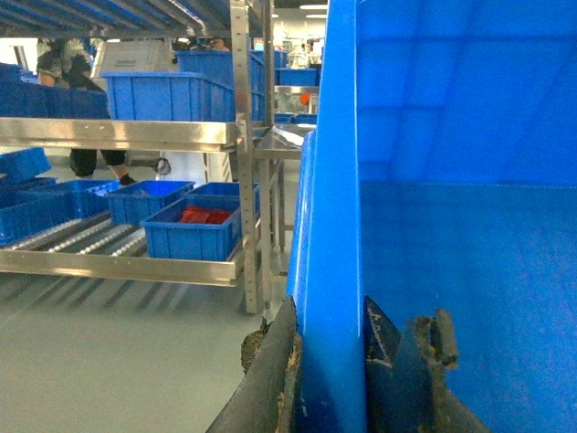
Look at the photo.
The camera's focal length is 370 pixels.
Taking depth into account, point column 556, row 257 and the metal shelf rack at column 114, row 134 are 135.1 centimetres apart.
When point column 142, row 77 and point column 556, row 257 are compared by distance to the camera, the closer is point column 556, row 257.
Measured from the camera, point column 507, row 204 is 29.6 centimetres away.
The scene depth at the metal shelf rack at column 114, row 134 is 131.0 centimetres.
As the crow flies, point column 339, row 205 to point column 142, row 77 is 132.7 centimetres.
How much farther point column 222, row 216 is than point column 450, row 106 from the camera: 156.6 centimetres.
